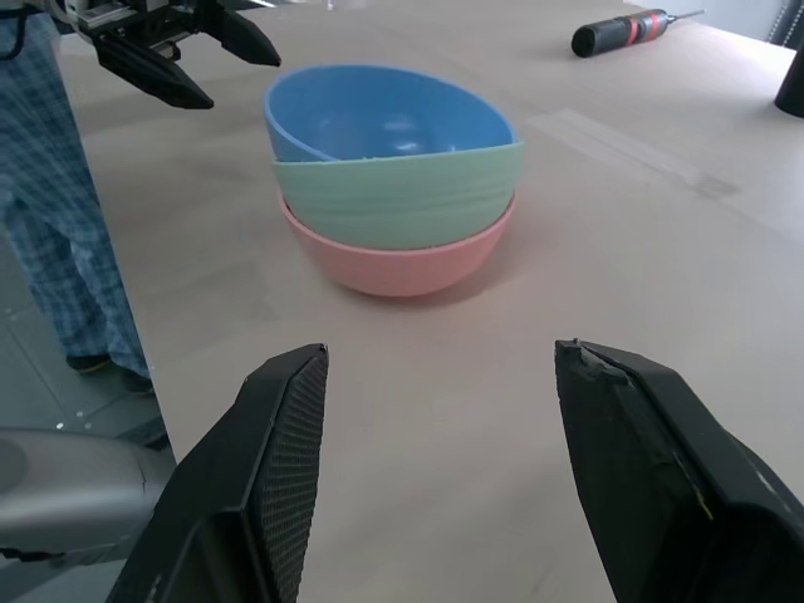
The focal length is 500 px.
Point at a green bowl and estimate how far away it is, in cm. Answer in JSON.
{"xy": [416, 202], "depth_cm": 22.8}
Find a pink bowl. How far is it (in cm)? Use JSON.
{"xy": [400, 265], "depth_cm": 24.9}
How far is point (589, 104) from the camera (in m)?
0.480
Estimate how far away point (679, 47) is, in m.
0.610
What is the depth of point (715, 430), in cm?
6.3
